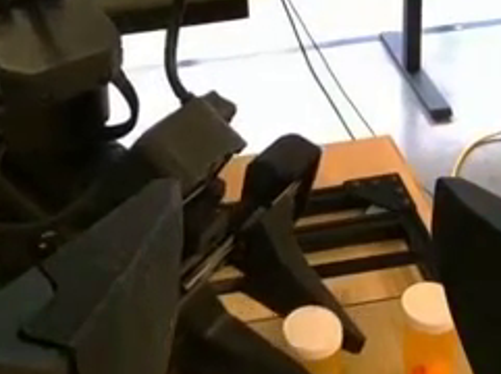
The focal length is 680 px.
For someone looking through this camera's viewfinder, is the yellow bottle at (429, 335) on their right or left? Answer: right
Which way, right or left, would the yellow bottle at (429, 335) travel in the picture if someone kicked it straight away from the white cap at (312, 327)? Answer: right
